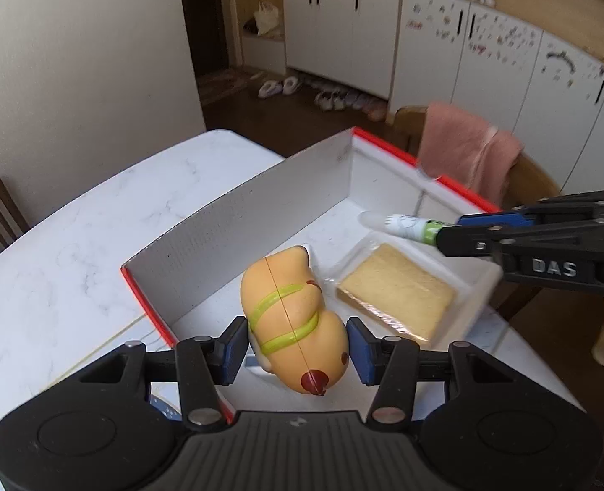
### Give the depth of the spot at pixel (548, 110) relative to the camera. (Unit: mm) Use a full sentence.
The camera sees the spot at pixel (548, 110) at a depth of 1129 mm.

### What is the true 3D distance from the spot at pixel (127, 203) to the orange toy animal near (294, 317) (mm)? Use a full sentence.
Taking depth into account, the spot at pixel (127, 203) and the orange toy animal near (294, 317) are 404 mm apart.

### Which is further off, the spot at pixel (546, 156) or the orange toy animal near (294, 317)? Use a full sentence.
Of the spot at pixel (546, 156) and the orange toy animal near (294, 317), the camera is farther from the spot at pixel (546, 156).

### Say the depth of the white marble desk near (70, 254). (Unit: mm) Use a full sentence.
In this image, the depth of the white marble desk near (70, 254) is roughly 365 mm.

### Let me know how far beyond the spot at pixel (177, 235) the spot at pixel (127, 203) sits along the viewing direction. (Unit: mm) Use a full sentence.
Along the depth axis, the spot at pixel (127, 203) lies beyond the spot at pixel (177, 235) by 178 mm.

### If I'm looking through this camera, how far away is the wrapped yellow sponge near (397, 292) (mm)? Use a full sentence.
The range from the camera to the wrapped yellow sponge near (397, 292) is 295 mm.

